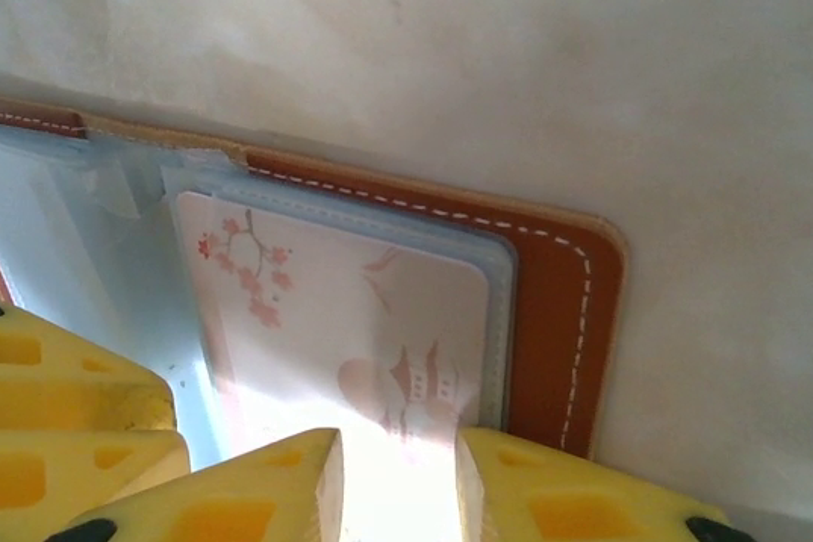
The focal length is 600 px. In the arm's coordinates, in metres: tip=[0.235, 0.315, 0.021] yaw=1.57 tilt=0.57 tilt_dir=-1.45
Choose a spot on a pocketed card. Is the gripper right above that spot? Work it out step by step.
Pocketed card: pixel (353, 321)
Spot straight below the gripper: (419, 432)
Error right in the picture ~ -0.012 m
Error up in the picture ~ 0.019 m
Picture right, in the arm's axes = (cos(yaw), sin(yaw)) = (cos(1.57), sin(1.57)) = (0.001, 1.000)
Picture up, in the arm's axes = (-sin(yaw), cos(yaw)) = (-1.000, 0.001)
Move = error right * picture right + error up * picture up = -0.012 * (0.001, 1.000) + 0.019 * (-1.000, 0.001) = (-0.019, -0.012) m
Goal = tip + move = (0.235, 0.315) + (-0.019, -0.012) = (0.216, 0.303) m
Distance to move = sqrt((-0.019)**2 + (-0.012)**2) = 0.022 m
Lined up (within 0.02 m)? 0.022 >= 0.02, so no
